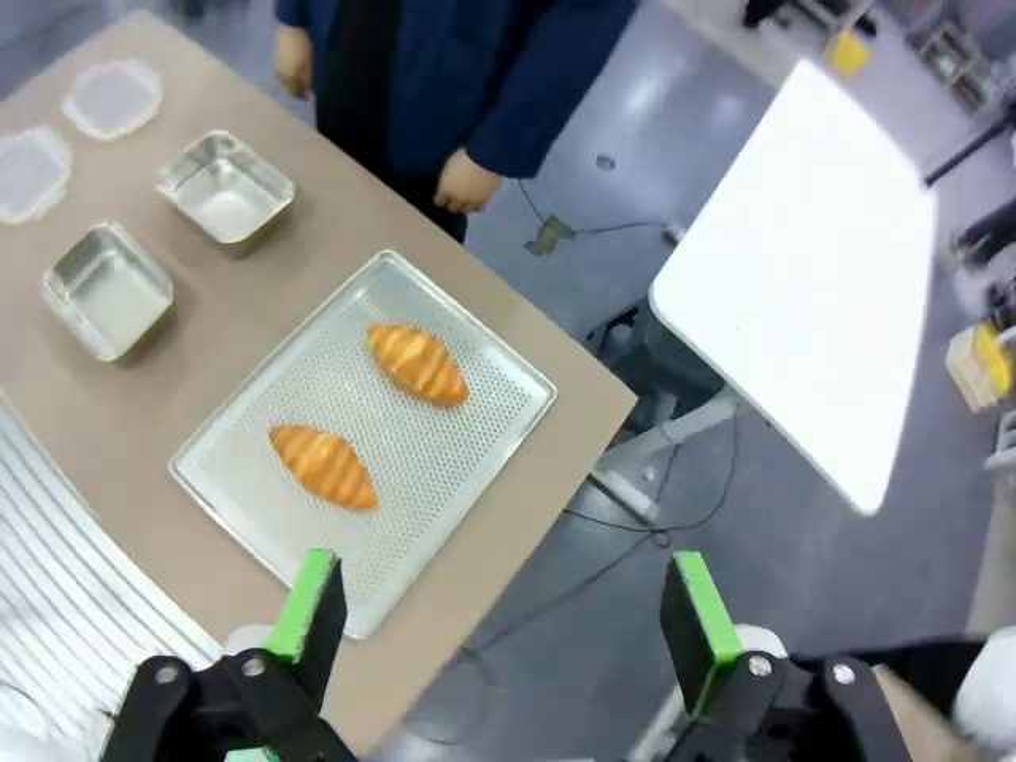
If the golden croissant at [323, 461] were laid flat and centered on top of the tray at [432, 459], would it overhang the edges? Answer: no
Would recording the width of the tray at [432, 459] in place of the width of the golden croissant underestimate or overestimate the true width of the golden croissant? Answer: overestimate
